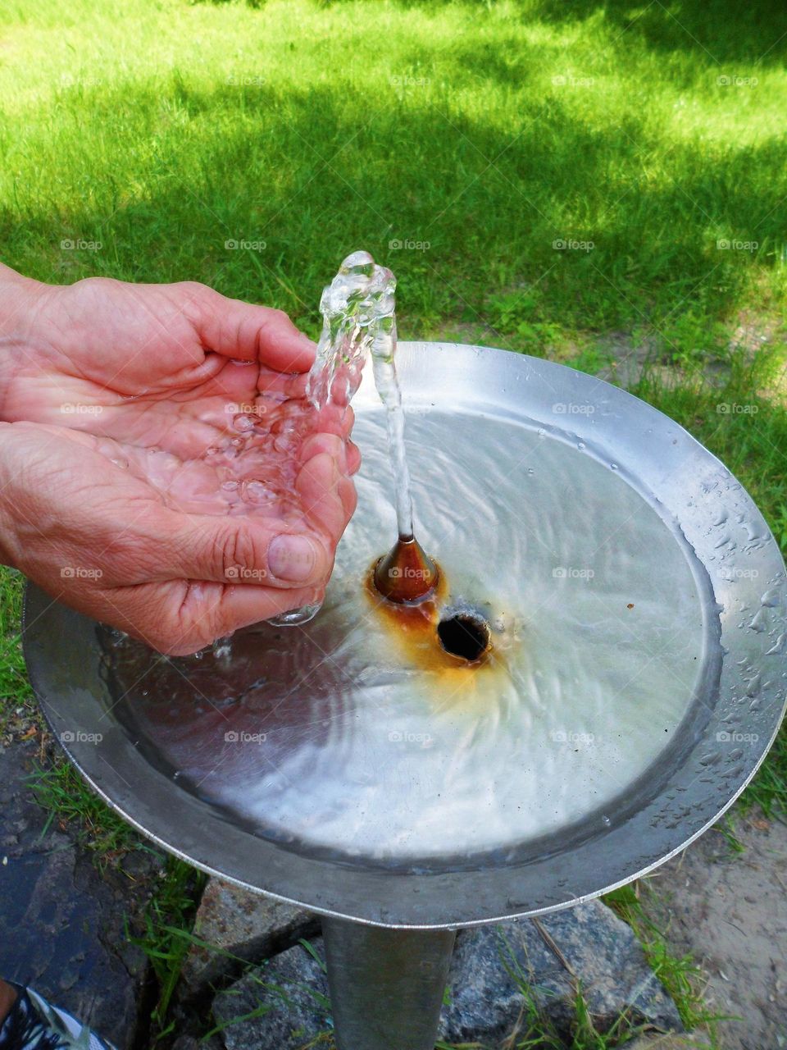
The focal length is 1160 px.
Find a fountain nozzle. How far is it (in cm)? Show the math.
Location: (407, 572)
Edge pixels: (401, 604), (411, 536)
Apparent size = sqrt((411 - 401)^2 + (604 - 536)^2) = 69 px
Actual size ≈ 3.6 cm
Distance = focal length * actual size / apparent size = 1160 * 3.6 / 69 = 60.5 cm
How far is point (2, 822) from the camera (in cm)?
80.1
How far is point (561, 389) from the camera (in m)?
0.707
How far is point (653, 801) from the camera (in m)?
0.520
